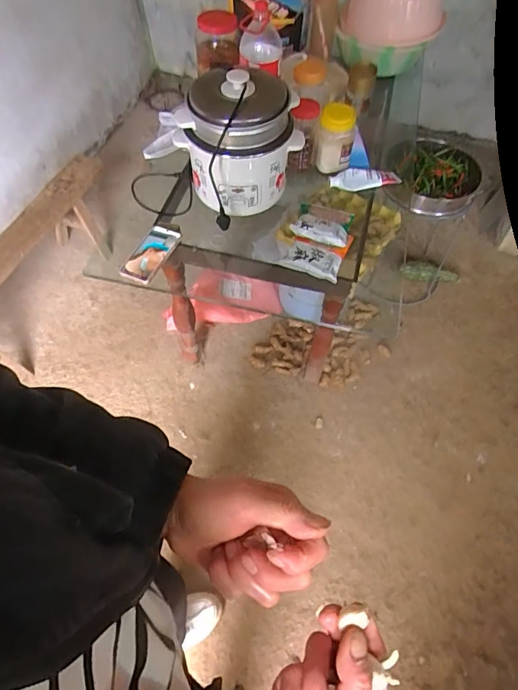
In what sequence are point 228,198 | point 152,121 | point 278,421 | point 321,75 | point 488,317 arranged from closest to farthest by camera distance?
point 228,198, point 321,75, point 278,421, point 488,317, point 152,121

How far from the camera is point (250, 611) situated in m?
1.187

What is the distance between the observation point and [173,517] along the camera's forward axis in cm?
32.5

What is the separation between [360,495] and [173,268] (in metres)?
0.866

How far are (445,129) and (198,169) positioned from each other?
6.148 feet

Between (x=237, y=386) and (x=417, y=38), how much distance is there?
1309 millimetres

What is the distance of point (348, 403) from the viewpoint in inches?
57.78

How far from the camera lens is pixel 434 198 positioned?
53.72 inches

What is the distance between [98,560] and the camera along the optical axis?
0.247 metres

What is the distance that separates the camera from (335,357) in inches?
61.77

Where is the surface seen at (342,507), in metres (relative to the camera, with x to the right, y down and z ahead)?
(0.245, 0.476, 1.290)

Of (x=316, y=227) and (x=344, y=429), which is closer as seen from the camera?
(x=316, y=227)

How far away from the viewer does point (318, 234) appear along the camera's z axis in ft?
3.329

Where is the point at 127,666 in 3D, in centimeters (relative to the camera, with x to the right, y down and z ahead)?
(-8.1, 19.9, 27.3)

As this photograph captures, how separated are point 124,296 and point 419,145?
1.140m

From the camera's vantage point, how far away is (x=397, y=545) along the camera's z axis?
1.236 metres

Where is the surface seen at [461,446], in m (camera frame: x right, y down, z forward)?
(0.650, 0.325, 1.416)

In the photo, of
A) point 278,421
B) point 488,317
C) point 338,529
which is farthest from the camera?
point 488,317

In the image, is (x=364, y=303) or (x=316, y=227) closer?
(x=316, y=227)

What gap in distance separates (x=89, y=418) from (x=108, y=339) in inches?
51.09

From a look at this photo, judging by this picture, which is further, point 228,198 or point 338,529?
point 338,529

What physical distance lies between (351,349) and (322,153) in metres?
0.697

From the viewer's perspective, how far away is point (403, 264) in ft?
5.808
